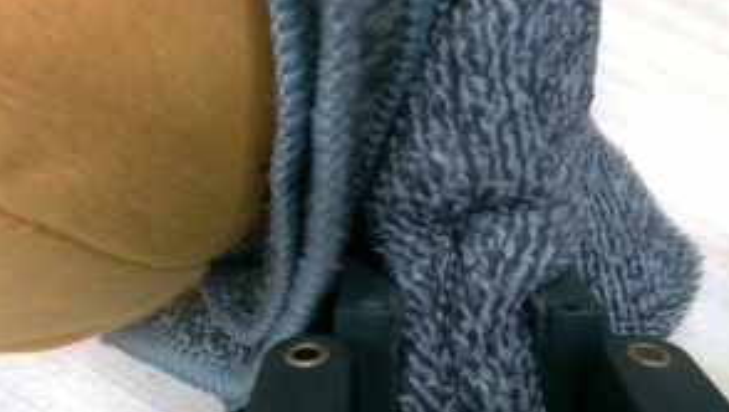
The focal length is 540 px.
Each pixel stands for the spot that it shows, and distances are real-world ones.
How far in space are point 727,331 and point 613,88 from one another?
6.8 centimetres

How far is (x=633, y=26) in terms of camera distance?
0.146m

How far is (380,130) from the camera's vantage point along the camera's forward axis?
0.269ft

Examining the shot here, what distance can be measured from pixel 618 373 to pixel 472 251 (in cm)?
2.6

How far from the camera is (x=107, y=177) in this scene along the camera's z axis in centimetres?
7.6

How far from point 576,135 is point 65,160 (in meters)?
0.070

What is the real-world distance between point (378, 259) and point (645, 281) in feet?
0.188

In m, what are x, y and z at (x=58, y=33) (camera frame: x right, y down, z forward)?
(-0.035, -0.020, 0.065)

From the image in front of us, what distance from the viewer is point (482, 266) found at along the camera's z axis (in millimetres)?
78

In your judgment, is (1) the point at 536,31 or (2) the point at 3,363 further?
(2) the point at 3,363

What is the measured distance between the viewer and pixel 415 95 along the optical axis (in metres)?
0.078

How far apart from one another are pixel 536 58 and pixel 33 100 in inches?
2.52

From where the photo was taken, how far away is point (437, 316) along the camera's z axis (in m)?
0.079

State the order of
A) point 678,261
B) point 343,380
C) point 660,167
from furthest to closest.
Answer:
point 660,167 > point 678,261 > point 343,380

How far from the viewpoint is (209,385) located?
0.094m

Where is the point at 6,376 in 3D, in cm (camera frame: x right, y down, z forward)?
(-7.5, 3.6, 11.6)

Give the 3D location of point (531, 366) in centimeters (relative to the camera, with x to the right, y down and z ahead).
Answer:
(2.4, 2.3, 7.5)

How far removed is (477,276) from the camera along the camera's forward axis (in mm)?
78

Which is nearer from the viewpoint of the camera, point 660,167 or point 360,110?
point 360,110

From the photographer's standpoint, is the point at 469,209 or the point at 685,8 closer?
the point at 469,209

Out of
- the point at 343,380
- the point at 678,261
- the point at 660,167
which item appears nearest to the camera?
the point at 343,380

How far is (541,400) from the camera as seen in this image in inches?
2.92
